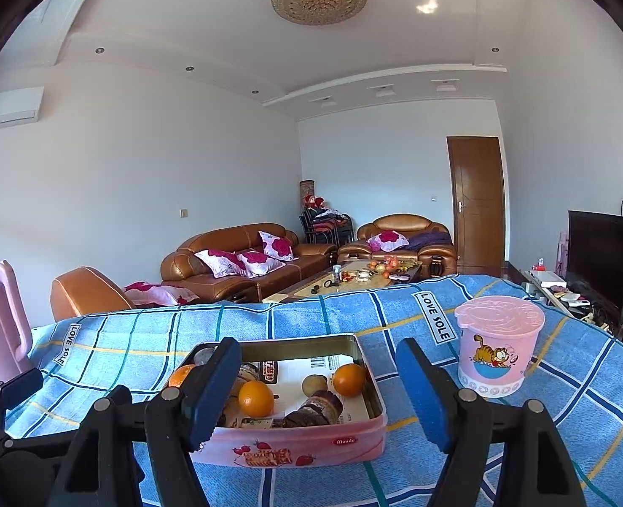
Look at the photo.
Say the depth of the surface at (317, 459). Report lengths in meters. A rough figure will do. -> Depth: 0.15 meters.
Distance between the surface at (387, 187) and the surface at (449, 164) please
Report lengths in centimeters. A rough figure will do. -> Just about 115 centimeters.
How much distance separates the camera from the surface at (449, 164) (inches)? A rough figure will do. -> That's 142 inches.
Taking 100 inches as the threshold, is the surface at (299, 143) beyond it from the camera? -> Yes
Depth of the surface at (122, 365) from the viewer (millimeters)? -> 286 millimeters.
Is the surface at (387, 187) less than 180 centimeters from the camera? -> No
